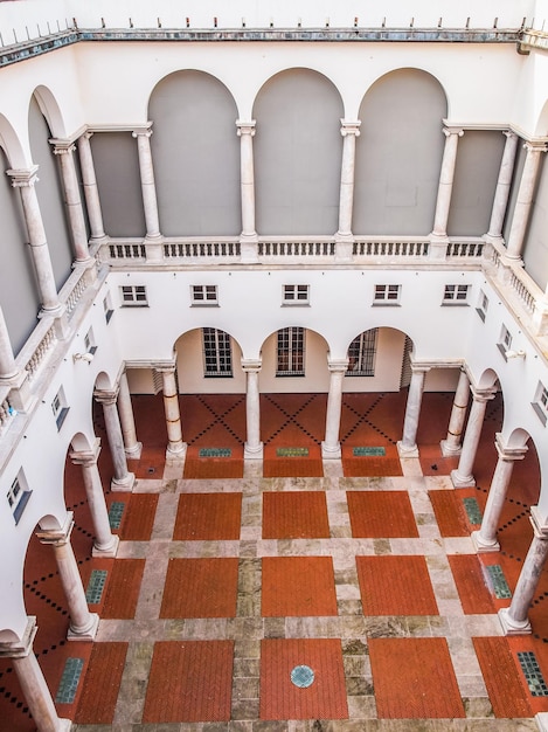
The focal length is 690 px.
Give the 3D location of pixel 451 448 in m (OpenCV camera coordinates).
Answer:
(7.48, 3.47, 29.00)

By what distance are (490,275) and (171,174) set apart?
11.7 m

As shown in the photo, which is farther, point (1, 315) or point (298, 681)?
point (298, 681)

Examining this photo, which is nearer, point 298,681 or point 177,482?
point 298,681

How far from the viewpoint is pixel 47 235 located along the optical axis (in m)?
20.5

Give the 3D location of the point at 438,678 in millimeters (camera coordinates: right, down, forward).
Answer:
(4955, 9400, 20719)

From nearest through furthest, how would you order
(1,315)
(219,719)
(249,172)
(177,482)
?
1. (1,315)
2. (219,719)
3. (249,172)
4. (177,482)

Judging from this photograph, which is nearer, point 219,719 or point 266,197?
point 219,719

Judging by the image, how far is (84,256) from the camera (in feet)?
75.0

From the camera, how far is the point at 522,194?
72.5 ft

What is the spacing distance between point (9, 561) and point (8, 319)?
238 inches

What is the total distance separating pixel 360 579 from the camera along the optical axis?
23.7 meters

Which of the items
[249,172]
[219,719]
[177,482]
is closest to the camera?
[219,719]

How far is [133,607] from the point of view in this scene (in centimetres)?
2294

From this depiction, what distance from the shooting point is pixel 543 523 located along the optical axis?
63.2 ft

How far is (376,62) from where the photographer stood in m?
21.9

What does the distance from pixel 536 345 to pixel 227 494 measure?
1340 centimetres

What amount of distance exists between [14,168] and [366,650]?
17.3 m

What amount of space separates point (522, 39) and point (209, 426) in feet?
63.0

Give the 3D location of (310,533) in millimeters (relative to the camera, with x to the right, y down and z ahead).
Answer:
(1338, 6195, 25453)

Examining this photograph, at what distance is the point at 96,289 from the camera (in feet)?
75.8

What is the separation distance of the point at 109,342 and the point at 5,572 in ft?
35.8

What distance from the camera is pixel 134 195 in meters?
24.5
